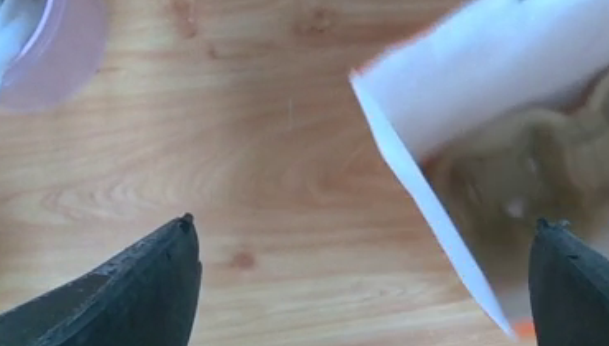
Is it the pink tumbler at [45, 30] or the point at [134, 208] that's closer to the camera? the pink tumbler at [45, 30]
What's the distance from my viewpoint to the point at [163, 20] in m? 0.483 meters
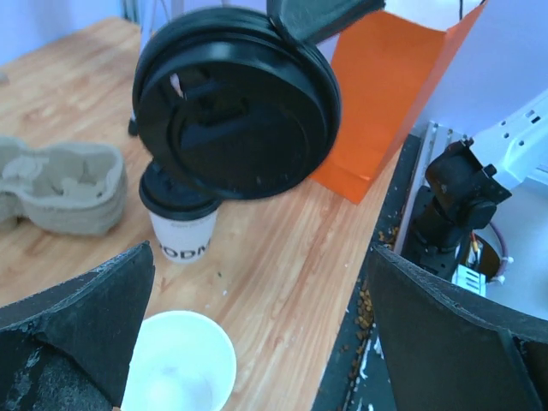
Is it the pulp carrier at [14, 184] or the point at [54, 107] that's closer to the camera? the pulp carrier at [14, 184]
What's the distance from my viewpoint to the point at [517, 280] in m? 0.522 meters
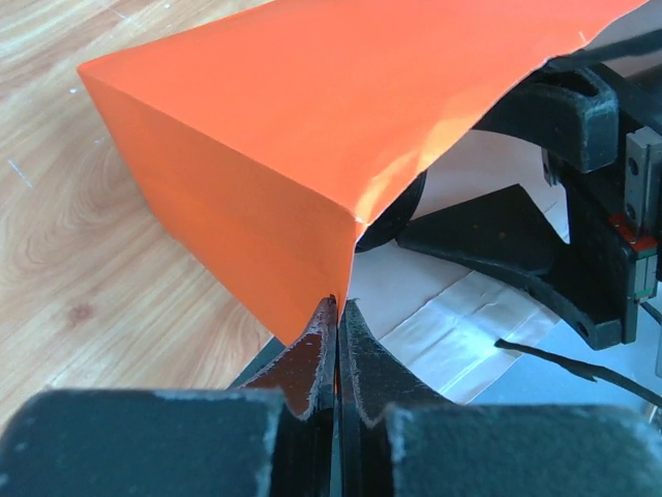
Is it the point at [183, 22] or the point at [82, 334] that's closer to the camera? the point at [82, 334]
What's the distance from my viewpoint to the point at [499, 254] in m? 0.221 meters
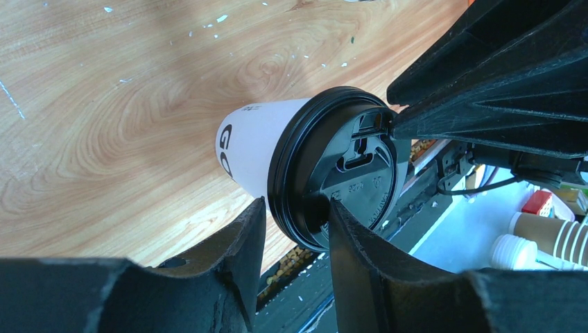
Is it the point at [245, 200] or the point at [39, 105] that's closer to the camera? the point at [39, 105]
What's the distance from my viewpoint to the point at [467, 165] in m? 0.479 meters
